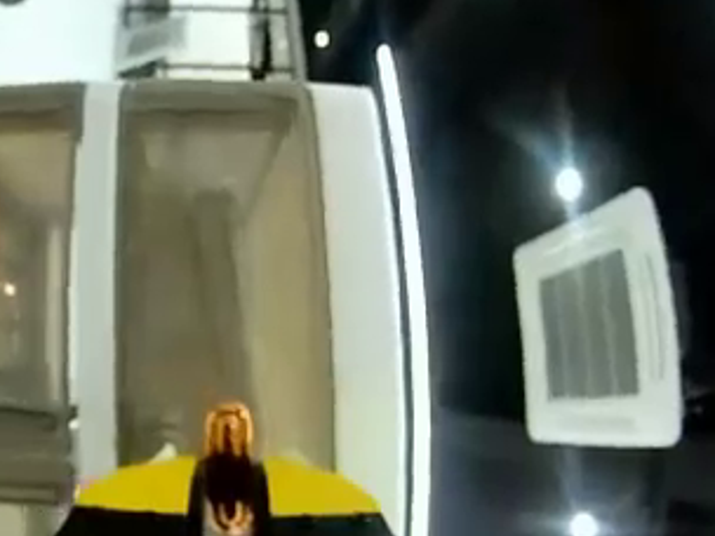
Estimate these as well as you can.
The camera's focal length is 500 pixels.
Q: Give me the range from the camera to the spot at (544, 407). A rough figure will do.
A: Depth: 2.23 m.
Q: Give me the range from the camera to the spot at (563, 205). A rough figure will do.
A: Depth: 2.41 m.
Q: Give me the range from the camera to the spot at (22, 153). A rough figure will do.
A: Depth: 0.12 m.
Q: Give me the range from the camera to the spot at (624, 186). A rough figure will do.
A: Depth: 2.03 m.
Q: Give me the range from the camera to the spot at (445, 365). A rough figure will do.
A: Depth: 3.50 m.
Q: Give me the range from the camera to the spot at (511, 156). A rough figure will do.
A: Depth: 2.77 m.
